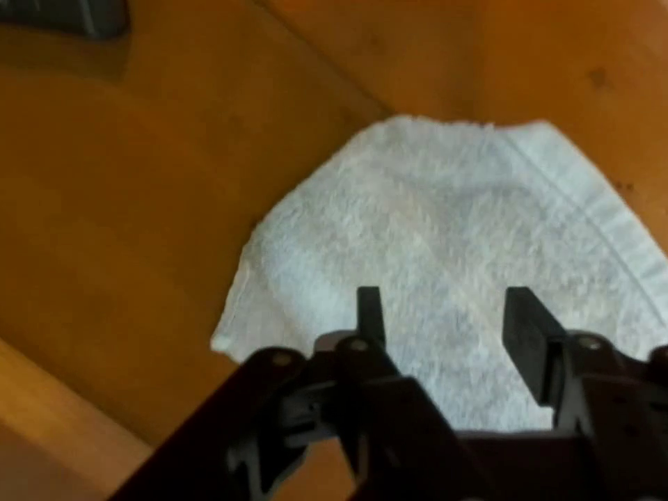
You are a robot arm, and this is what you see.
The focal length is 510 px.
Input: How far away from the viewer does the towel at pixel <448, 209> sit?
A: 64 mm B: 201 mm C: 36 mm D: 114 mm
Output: B
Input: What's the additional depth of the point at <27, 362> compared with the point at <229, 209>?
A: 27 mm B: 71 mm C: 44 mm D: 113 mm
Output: D
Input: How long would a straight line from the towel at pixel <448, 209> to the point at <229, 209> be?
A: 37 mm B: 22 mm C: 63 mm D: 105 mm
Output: D
